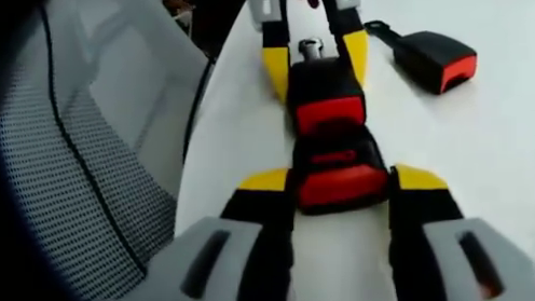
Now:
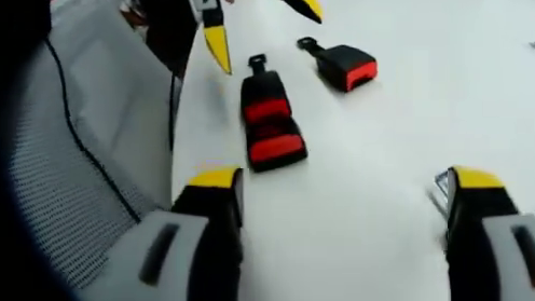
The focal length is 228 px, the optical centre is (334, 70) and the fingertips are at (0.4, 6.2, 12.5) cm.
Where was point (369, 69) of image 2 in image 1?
[468, 66]
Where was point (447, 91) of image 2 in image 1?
out of view
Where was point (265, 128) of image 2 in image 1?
[327, 145]
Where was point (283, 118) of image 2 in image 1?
[353, 126]
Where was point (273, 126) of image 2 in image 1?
[338, 141]
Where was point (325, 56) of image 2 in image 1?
[408, 44]
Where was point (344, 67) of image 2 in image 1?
[438, 60]
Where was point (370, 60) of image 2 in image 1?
[470, 54]
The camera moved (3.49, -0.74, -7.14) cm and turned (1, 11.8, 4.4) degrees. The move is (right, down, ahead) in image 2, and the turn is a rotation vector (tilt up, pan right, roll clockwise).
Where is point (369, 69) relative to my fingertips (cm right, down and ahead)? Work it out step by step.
In image 1: (468, 66)
Lens distortion: too large to triangulate
Estimated depth ≈ 26.5 cm
Right of the camera = (x - centre x) * depth / focal length = (369 - 334) * 26.5 / 228 = 4.1 cm
Down from the camera = (y - centre y) * depth / focal length = (69 - 70) * 26.5 / 228 = -0.1 cm
Offset = (right, down, depth) - fingertips = (4.1, -0.1, 26.5) - (0.4, 6.2, 12.5) = (3.7, -6.3, 14.0) cm
Between the fingers? no
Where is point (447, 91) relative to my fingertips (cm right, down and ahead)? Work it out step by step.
In image 1: out of view, so can't triangulate
Estimated depth ≈ 25.3 cm
Right of the camera ≈ 13.7 cm
Down from the camera ≈ 2.5 cm
Offset = (right, down, depth) - fingertips = (13.7, 2.5, 25.3) - (0.4, 6.2, 12.5) = (13.3, -3.7, 12.8) cm
Between the fingers? no
